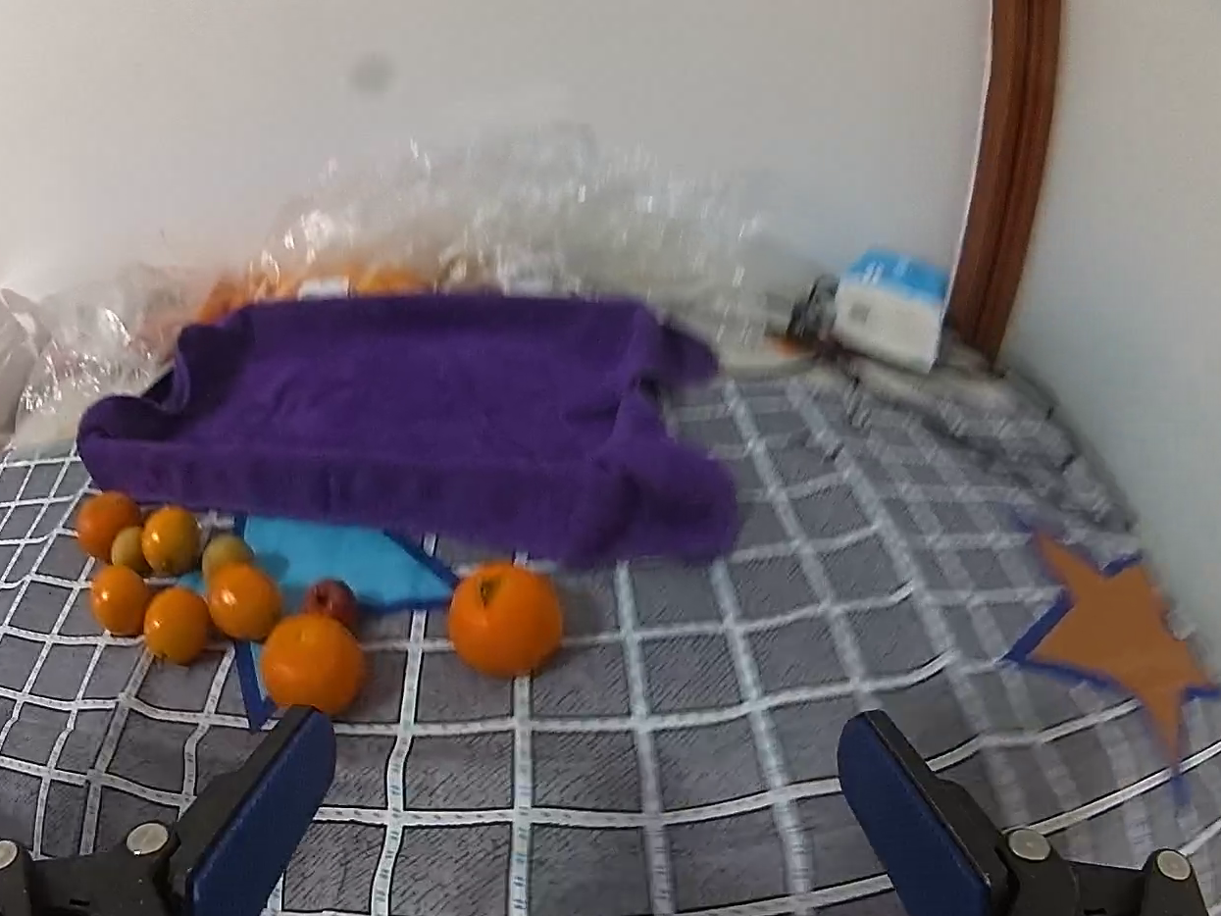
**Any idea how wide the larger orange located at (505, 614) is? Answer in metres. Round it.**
Approximately 0.04 m.

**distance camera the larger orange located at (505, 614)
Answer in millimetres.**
Approximately 207 mm.

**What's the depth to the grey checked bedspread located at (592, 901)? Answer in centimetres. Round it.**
Approximately 16 cm.

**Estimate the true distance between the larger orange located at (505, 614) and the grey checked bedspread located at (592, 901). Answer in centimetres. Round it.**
Approximately 10 cm.

